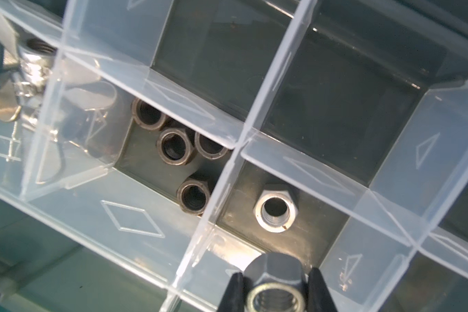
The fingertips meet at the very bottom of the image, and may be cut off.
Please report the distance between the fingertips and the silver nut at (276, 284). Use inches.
0.7 in
